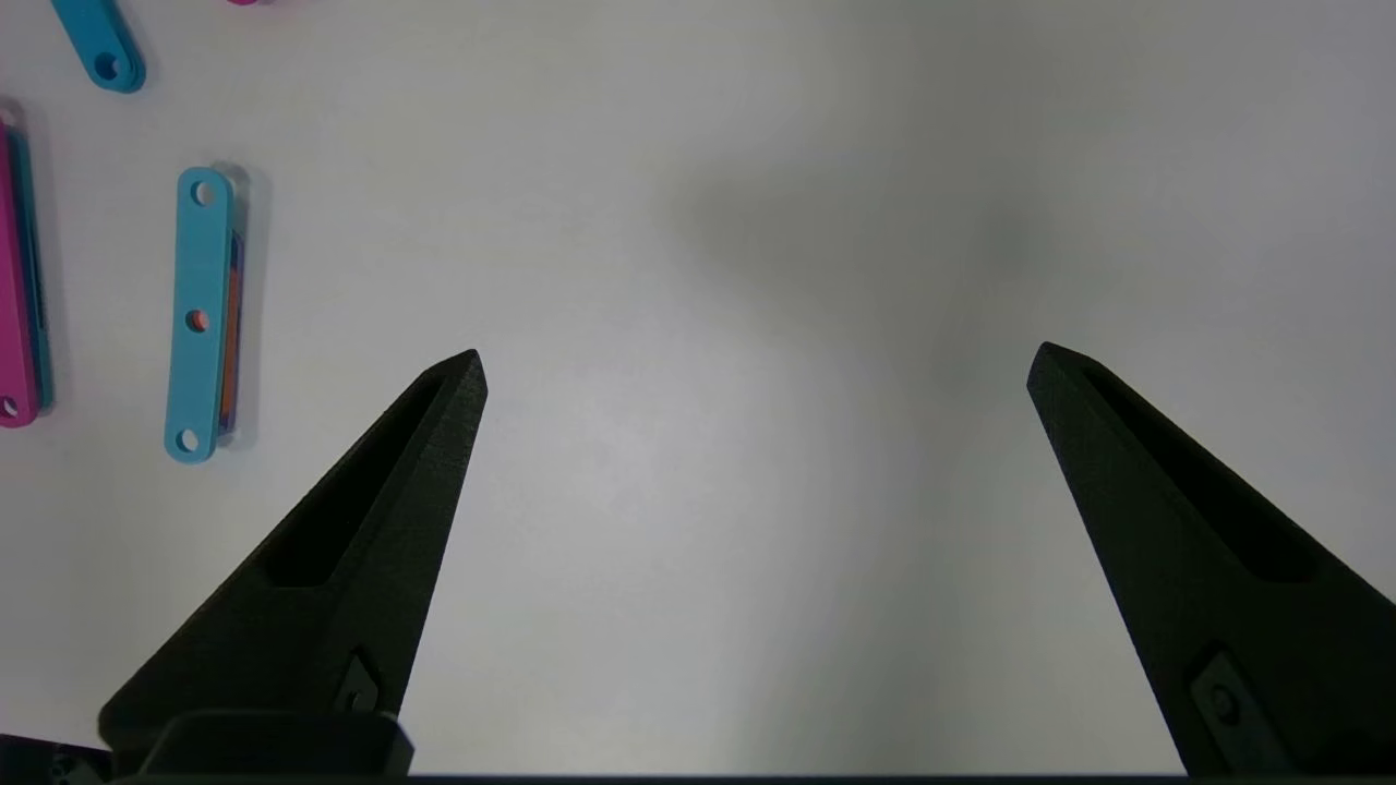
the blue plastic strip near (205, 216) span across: 2 cm
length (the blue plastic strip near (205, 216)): 12 cm
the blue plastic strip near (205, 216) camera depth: 27 cm
